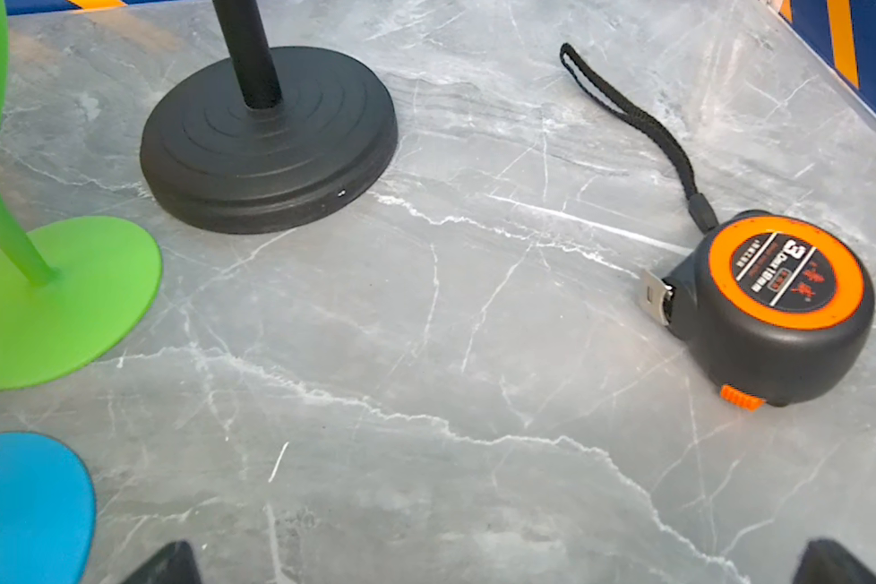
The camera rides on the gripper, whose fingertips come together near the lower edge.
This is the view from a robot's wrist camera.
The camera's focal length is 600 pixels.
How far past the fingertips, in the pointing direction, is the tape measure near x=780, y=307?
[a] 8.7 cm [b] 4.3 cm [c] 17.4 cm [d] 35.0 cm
[a] 8.7 cm
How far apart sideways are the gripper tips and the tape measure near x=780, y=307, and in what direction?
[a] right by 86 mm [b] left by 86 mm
[a] right by 86 mm
